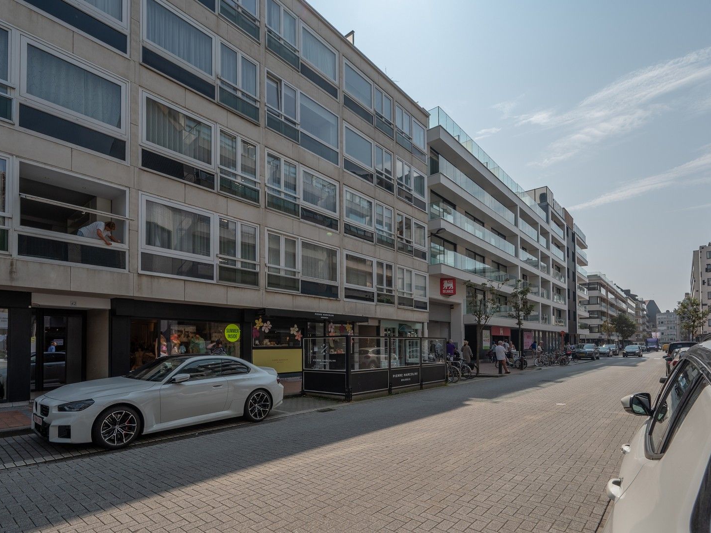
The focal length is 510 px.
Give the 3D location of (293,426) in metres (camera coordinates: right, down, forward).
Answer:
(-1.19, 3.08, 9.77)

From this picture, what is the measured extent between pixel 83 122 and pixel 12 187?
2.46 meters

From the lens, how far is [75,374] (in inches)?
557

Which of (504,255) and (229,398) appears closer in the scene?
(229,398)

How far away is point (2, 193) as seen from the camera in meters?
11.2

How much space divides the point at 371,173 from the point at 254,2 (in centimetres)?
921

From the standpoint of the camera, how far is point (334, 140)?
22.3 m

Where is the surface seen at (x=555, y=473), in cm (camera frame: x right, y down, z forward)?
(248, 257, 631)

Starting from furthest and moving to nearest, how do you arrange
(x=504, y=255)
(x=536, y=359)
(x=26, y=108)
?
(x=504, y=255), (x=536, y=359), (x=26, y=108)

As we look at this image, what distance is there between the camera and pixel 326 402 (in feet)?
43.6

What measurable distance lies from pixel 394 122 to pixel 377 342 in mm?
16051

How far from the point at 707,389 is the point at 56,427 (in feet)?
27.4

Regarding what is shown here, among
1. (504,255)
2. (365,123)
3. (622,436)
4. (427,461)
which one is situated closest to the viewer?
(427,461)

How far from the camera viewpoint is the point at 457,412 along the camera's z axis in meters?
11.4

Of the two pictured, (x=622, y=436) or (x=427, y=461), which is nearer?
(x=427, y=461)

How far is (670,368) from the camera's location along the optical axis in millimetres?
18384

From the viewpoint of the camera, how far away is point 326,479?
19.7ft

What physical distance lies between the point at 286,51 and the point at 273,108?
2704 millimetres

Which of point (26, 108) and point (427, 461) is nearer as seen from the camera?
point (427, 461)

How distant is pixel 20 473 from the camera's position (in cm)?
659

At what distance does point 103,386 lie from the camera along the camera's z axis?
842 centimetres

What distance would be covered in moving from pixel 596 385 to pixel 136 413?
16.4 m

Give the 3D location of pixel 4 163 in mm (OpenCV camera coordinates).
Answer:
(-7776, -2278, 11262)
